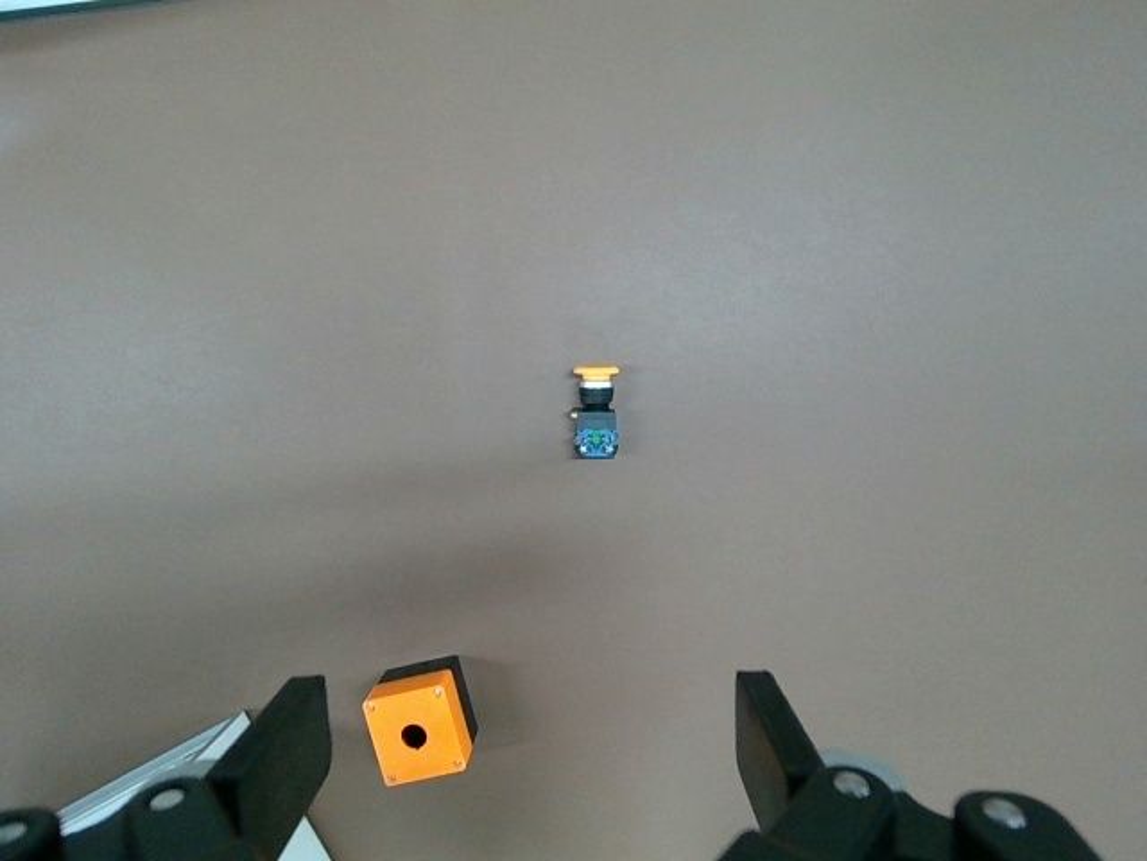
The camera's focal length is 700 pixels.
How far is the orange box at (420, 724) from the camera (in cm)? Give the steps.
Actual span: about 9.4 cm
Edges: (407, 667), (432, 777)
Span in the image = sqrt((432 - 407)^2 + (777 - 667)^2) = 113 px
Distance = focal length * actual span / span in the image = 700 * 9.4 / 113 = 58.2 cm
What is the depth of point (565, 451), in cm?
61.1
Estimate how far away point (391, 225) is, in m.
0.596
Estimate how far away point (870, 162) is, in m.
0.574
